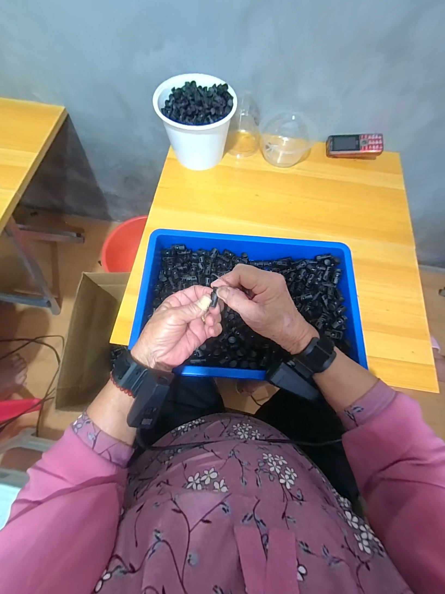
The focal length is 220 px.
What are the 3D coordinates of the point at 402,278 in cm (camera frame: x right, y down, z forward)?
(38.6, -3.9, 46.8)

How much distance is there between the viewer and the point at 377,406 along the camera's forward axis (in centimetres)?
26.0

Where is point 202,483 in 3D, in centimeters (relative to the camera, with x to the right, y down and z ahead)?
(-2.5, 23.3, 27.2)

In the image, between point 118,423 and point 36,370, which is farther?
point 36,370

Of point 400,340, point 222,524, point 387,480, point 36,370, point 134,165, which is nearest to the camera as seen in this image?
point 222,524

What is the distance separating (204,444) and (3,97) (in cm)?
99.1

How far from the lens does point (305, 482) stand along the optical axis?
29.1 cm

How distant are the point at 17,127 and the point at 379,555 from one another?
1106 millimetres

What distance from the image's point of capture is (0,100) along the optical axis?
0.587 m

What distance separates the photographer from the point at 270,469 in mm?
289

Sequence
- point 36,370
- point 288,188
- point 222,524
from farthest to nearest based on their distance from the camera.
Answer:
1. point 36,370
2. point 288,188
3. point 222,524

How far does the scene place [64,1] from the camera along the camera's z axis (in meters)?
0.424

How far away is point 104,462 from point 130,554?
0.087 meters

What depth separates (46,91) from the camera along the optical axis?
57.1 centimetres

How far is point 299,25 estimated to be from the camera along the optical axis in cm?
40.2

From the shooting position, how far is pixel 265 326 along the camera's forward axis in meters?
0.269

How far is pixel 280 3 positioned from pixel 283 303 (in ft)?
1.758

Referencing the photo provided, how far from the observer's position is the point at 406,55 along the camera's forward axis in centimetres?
42.4

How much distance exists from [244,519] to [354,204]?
0.616 meters

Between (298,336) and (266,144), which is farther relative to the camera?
(266,144)

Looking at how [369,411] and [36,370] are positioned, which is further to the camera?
[36,370]

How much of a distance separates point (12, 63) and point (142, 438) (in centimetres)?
89.9

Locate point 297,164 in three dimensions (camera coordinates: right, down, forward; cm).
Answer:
(19.1, -33.7, 55.5)
